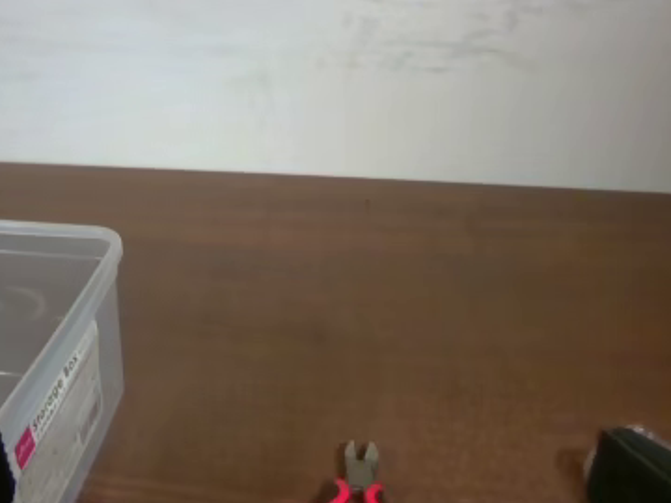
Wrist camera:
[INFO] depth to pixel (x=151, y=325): 39 cm
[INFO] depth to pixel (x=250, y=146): 62 cm
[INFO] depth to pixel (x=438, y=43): 56 cm
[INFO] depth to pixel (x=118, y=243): 28 cm
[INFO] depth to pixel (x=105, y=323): 28 cm
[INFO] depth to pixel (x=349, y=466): 30 cm
